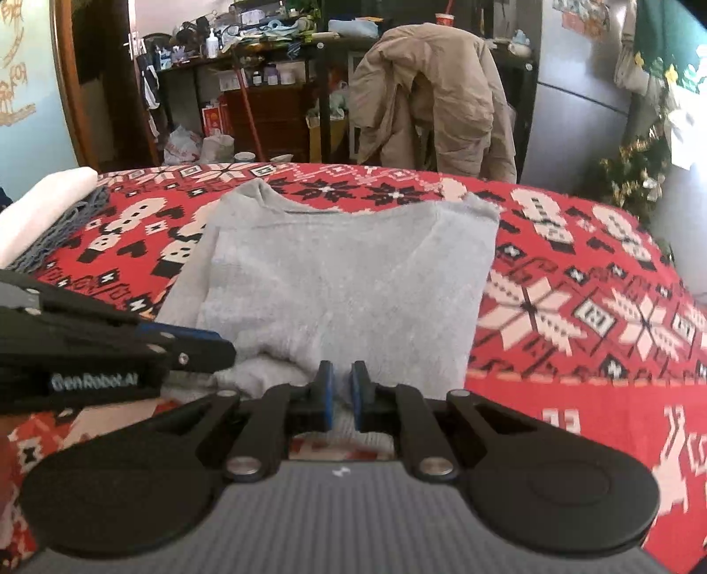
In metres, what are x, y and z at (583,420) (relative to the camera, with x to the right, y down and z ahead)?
(0.144, 0.077, 0.143)

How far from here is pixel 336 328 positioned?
7.23 inches

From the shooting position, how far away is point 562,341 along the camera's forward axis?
18.9cm

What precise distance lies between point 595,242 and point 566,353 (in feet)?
0.627

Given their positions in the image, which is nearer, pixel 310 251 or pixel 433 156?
pixel 310 251

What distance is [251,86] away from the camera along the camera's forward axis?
1507mm

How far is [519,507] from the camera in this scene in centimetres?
3.9

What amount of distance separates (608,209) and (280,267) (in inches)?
17.94

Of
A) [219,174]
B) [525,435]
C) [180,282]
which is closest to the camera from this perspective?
[525,435]

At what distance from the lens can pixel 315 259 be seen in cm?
23.7

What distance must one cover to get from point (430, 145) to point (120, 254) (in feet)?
3.478

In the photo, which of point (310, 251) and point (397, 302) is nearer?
point (397, 302)

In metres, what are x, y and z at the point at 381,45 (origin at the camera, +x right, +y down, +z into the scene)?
(0.128, -0.761, 0.802)

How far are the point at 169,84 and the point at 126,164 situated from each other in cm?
76.0

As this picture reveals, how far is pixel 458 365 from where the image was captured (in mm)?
166

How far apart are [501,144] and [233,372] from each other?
1.039 meters

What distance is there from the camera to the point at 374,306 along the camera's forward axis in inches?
7.67

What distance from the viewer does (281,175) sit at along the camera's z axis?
1.356 feet

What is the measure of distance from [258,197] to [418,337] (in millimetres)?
227

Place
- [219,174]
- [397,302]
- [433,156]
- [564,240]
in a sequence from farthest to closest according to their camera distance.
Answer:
[433,156] → [219,174] → [564,240] → [397,302]

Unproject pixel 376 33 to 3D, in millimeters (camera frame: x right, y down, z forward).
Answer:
(162, -1136, 1112)

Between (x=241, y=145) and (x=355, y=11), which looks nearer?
(x=355, y=11)

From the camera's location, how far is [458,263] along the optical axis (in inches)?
8.68
